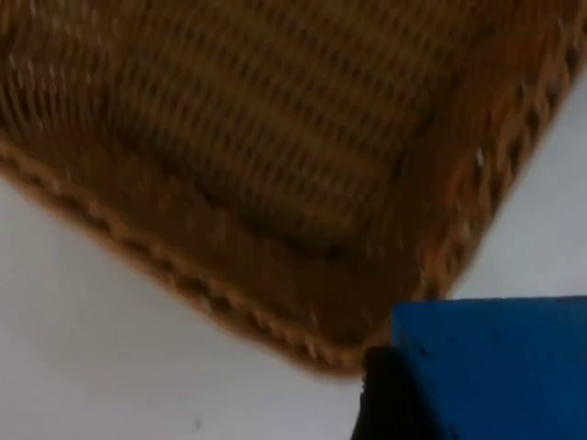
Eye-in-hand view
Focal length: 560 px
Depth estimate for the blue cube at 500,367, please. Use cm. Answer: About 9 centimetres from the camera.
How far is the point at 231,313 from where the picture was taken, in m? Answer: I'd say 0.19 metres.
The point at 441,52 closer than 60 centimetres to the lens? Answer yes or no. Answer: Yes
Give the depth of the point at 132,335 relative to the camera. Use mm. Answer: Depth: 257 millimetres.
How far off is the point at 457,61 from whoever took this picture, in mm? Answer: It's roughly 238 millimetres from the lens.
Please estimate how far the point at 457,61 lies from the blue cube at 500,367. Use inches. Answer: About 7 inches.
